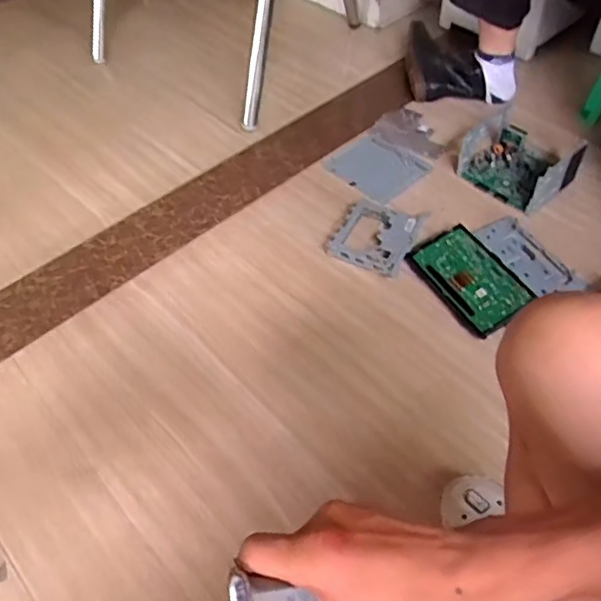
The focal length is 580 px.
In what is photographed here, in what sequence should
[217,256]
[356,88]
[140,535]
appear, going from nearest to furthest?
[140,535]
[217,256]
[356,88]

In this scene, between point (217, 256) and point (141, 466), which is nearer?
point (141, 466)

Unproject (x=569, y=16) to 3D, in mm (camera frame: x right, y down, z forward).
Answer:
(577, -610, 1240)

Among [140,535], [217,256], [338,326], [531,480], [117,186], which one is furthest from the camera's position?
[117,186]

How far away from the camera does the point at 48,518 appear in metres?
0.766

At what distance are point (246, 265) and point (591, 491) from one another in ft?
2.478

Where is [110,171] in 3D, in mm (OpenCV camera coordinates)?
(-404, -274, 1233)

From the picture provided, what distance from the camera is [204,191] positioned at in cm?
117.7

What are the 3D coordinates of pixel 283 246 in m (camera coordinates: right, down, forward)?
(-0.032, -0.100, 1.080)

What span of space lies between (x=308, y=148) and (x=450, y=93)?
33.3 cm

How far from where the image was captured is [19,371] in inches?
36.02

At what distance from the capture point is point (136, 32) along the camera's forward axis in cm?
162.3

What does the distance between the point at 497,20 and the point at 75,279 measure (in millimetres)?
957

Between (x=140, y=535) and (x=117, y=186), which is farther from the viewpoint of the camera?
(x=117, y=186)

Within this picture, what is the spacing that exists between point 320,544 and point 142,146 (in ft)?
3.794

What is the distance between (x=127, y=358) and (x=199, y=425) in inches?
6.87

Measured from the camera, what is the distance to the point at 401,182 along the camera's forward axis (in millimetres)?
1148

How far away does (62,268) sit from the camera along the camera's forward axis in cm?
104.9

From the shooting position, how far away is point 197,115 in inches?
53.76

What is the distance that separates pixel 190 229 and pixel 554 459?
0.849 metres

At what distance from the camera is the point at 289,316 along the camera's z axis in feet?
3.156

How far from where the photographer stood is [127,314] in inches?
38.55

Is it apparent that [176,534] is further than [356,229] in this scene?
No
